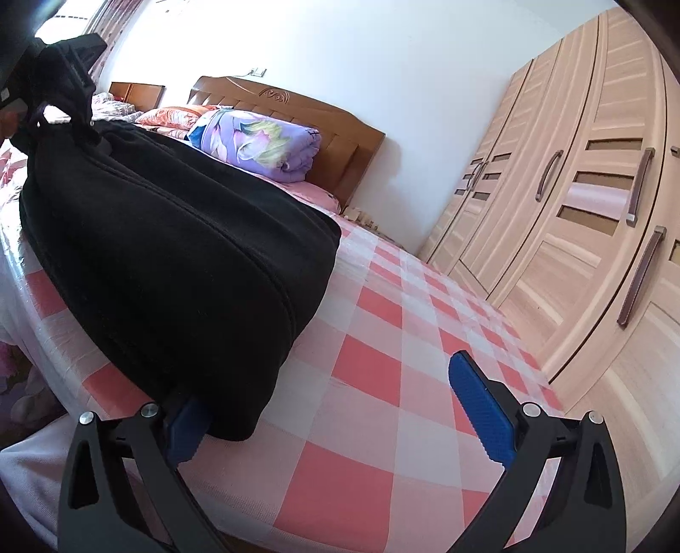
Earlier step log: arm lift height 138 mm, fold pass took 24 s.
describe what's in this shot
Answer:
A wrist-camera view of a bedroom, with dark fabric lying on a checked bed, bedding by a headboard behind it, and a row of cupboard doors on the right.
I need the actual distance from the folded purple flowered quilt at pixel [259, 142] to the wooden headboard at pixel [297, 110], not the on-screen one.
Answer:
70 centimeters
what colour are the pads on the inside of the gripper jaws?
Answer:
The pads are blue.
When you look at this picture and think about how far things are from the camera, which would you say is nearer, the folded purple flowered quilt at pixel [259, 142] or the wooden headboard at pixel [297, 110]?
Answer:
the folded purple flowered quilt
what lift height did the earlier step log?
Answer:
The logged lift height was 138 mm.
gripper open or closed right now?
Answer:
The gripper is open.
